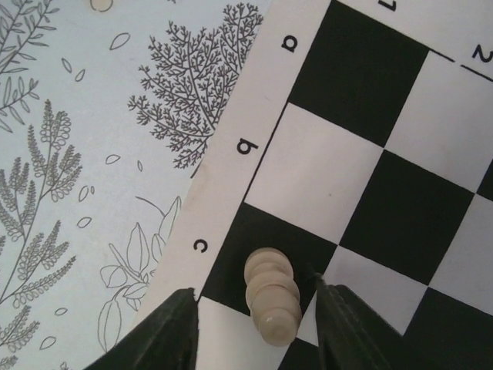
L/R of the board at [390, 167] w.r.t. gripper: right
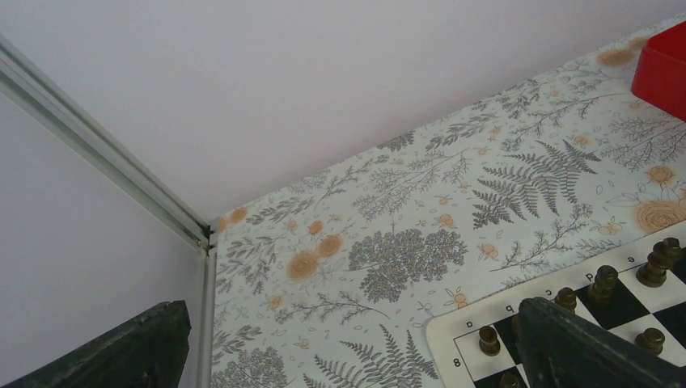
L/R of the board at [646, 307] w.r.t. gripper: right
